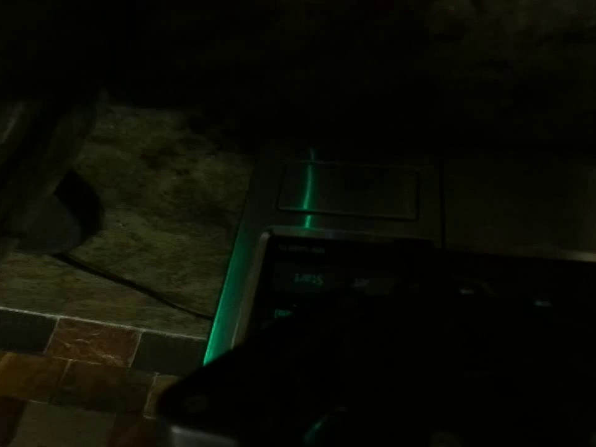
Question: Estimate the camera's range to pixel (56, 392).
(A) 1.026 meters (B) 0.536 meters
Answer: B

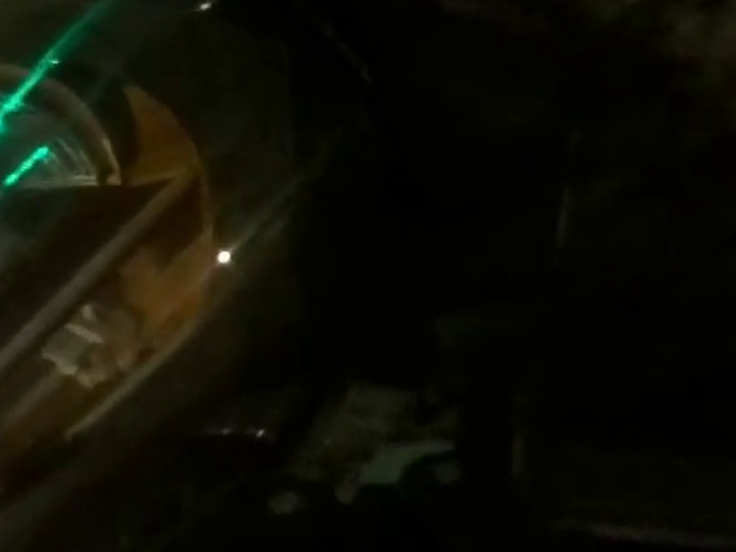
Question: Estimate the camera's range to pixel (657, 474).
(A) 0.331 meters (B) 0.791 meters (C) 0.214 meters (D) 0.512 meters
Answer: A

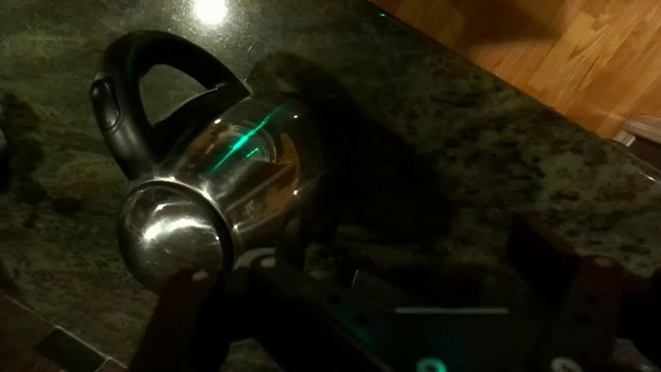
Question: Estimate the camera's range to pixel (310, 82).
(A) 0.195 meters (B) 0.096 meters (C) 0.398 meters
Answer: C

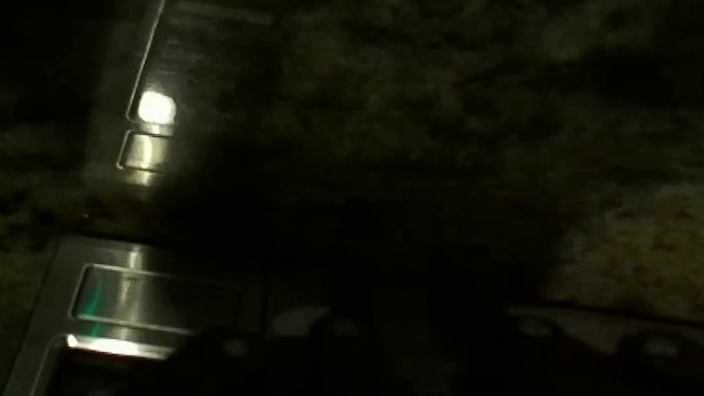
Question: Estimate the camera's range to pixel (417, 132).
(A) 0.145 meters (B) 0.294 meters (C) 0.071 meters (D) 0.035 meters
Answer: B

